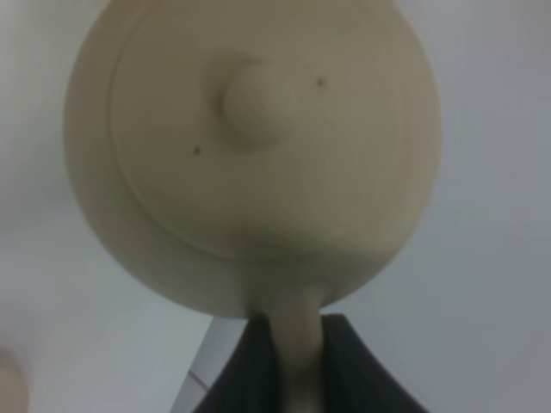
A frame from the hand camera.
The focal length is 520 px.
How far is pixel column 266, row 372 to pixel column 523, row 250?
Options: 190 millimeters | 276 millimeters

276 millimeters

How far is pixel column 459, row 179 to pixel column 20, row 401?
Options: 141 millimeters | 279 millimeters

279 millimeters

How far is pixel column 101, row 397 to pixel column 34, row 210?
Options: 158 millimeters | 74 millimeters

158 millimeters

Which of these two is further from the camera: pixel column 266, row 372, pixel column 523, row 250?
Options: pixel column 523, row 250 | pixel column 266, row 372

pixel column 523, row 250

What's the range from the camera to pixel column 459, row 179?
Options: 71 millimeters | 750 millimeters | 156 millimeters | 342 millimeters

342 millimeters

